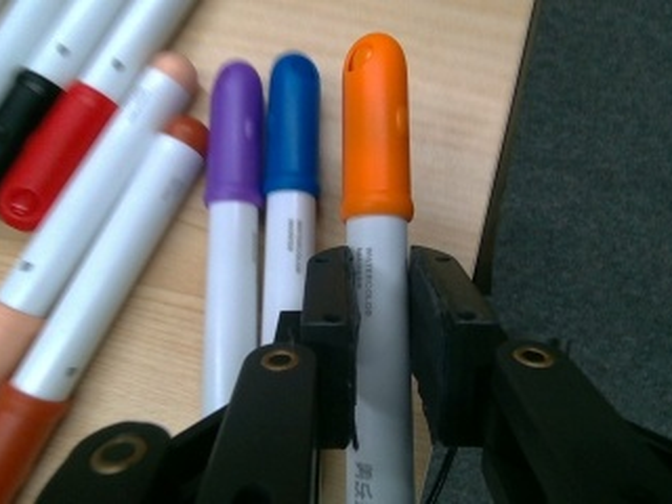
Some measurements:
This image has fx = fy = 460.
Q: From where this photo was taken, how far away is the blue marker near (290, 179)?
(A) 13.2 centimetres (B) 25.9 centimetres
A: (A)
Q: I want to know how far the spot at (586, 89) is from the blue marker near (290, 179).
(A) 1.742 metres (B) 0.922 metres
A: (B)
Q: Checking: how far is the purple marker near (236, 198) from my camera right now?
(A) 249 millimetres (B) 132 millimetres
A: (B)
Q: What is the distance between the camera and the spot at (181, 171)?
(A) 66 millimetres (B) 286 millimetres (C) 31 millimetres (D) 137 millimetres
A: (D)
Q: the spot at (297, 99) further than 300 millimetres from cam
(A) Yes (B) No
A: (B)
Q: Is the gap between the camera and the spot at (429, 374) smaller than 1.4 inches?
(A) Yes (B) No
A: (B)
